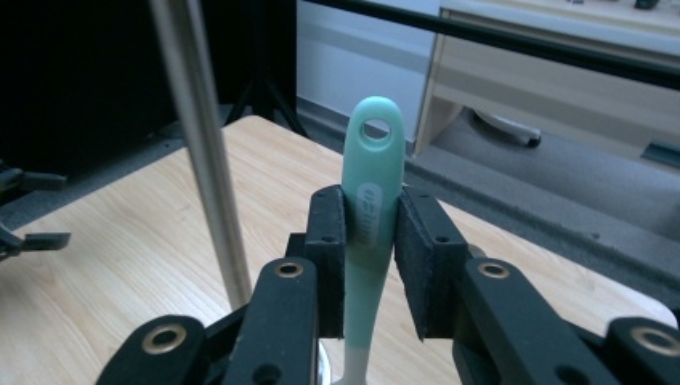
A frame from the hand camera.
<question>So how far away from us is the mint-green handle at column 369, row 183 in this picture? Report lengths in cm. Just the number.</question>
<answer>9.7</answer>
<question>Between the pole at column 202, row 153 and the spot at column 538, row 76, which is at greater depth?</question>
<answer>spot at column 538, row 76</answer>
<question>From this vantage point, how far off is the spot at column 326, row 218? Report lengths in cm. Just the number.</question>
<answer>8.6</answer>
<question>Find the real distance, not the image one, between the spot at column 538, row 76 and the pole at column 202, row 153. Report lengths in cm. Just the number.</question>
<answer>135.3</answer>
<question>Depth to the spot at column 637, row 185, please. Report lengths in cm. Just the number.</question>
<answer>156.6</answer>
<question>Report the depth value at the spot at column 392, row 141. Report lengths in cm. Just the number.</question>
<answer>9.3</answer>
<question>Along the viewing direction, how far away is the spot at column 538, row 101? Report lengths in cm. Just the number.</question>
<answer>125.4</answer>
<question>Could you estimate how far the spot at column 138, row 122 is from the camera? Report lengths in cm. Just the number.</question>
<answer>158.0</answer>
